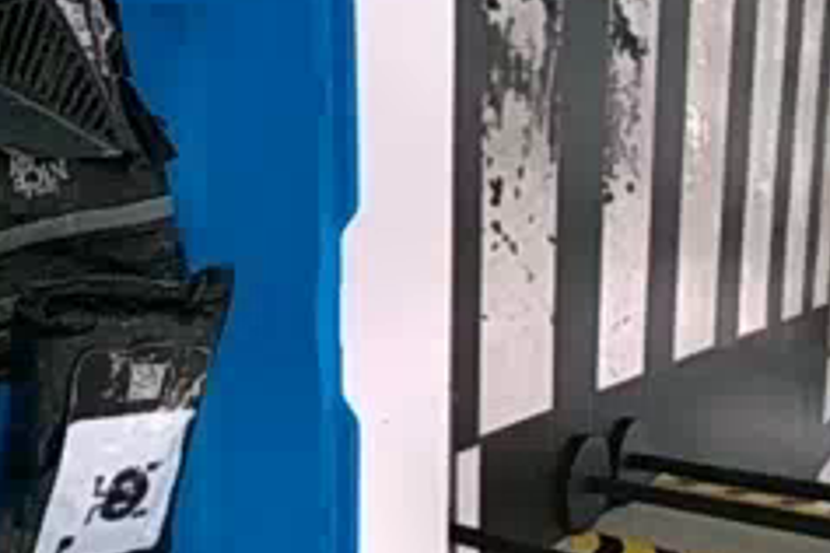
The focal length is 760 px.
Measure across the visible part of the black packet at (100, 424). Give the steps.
Actual span ~ 6.4 cm
Edges: (16, 412), (185, 438)
Span in the image = sqrt((185 - 16)**2 + (438 - 412)**2) = 171 px
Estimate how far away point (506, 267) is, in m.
2.02
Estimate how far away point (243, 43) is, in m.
0.32
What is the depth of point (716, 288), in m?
3.45
